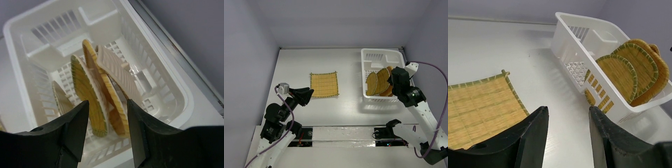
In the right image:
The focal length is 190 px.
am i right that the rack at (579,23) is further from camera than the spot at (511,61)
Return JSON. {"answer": true}
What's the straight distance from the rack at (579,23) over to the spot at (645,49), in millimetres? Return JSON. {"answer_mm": 277}
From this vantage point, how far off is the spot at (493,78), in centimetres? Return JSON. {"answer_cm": 53.3}
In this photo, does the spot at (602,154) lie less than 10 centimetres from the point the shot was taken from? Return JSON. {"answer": true}
